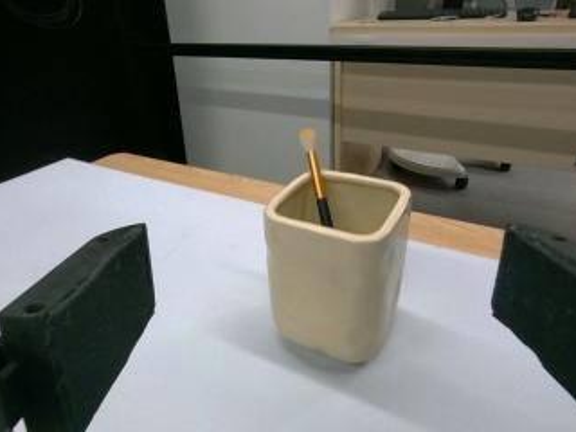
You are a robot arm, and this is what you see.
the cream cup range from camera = 0.224 metres.
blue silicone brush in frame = No.
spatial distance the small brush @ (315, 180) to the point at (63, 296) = 0.227 metres.
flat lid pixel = Not found.
